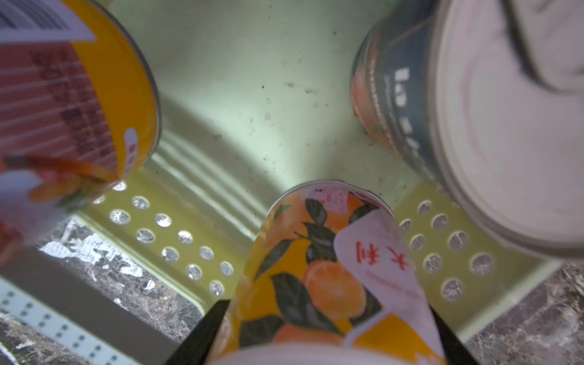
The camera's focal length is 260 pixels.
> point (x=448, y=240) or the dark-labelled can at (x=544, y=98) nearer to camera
the dark-labelled can at (x=544, y=98)
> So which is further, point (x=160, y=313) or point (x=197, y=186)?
point (x=160, y=313)
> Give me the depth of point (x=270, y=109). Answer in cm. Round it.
15 cm
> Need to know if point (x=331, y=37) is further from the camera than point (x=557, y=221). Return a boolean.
true
